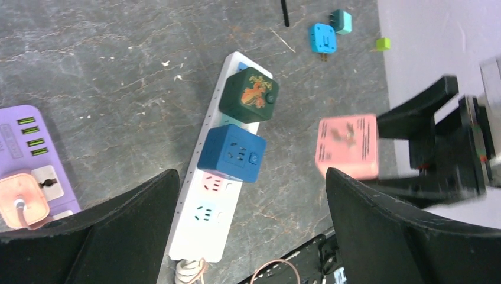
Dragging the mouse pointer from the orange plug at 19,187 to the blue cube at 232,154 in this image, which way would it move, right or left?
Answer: right
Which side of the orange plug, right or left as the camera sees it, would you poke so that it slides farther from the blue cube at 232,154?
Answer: right
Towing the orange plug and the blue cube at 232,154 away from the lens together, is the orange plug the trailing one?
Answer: yes
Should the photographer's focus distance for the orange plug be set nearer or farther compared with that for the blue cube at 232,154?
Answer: nearer
